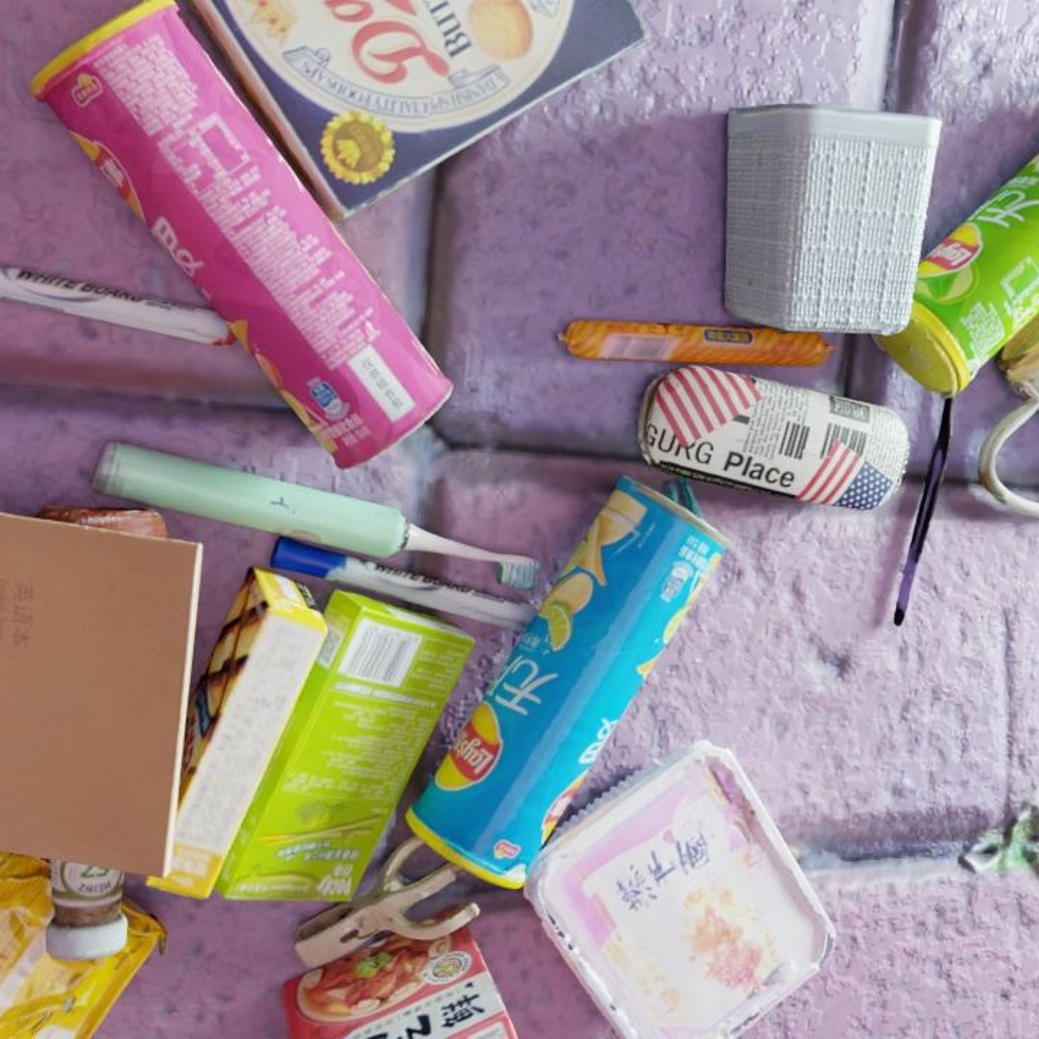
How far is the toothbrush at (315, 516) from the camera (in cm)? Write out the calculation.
Edges: (97, 465), (539, 567)
Real size across the line of sight ≈ 22.7 cm
Size in the image = √((539 - 97)² + (567 - 465)²) = 454 px
Focal length ≈ 1320 px
Depth = focal length · real size / size in the image = 1320 · 22.7 / 454 = 66.0 cm
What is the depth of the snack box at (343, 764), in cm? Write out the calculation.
Edges: (404, 607), (290, 900)
Real size across the line of sight ≈ 15.9 cm
Size in the image = √((404 - 290)² + (900 - 607)²) = 314 px
Depth = focal length · real size / size in the image = 1320 · 15.9 / 314 = 66.8 cm
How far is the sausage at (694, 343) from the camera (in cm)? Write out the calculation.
Edges: (559, 338), (831, 349)
Real size across the line of sight ≈ 14.9 cm
Size in the image = √((831 - 559)² + (349 - 338)²) = 272 px
Depth = focal length · real size / size in the image = 1320 · 14.9 / 272 = 72.3 cm
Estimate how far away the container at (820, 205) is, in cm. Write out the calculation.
Edges: (832, 107), (832, 333)
Real size across the line of sight ≈ 12.0 cm
Size in the image = 333 - 107 = 226 px
Depth = focal length · real size / size in the image = 1320 · 12.0 / 226 = 70.1 cm
